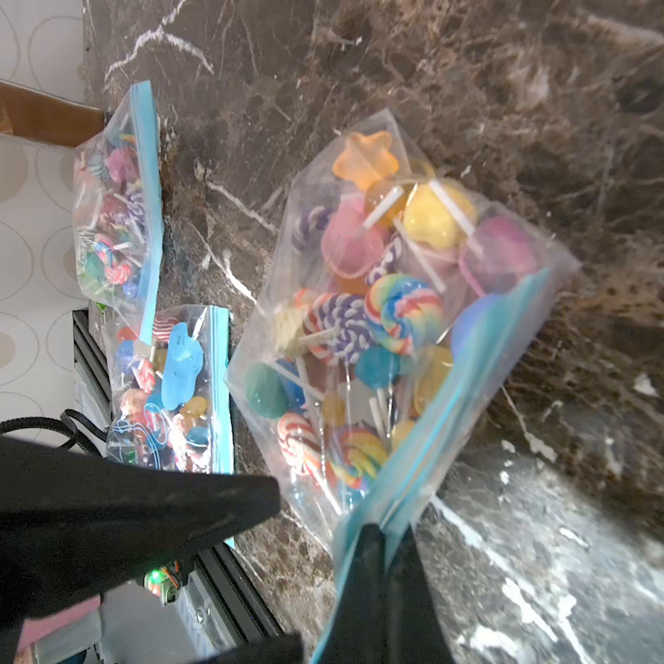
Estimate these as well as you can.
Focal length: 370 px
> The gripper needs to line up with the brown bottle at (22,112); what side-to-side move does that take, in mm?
Roughly 310 mm left.
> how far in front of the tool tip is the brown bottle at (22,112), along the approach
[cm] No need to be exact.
That'd be 29 cm.
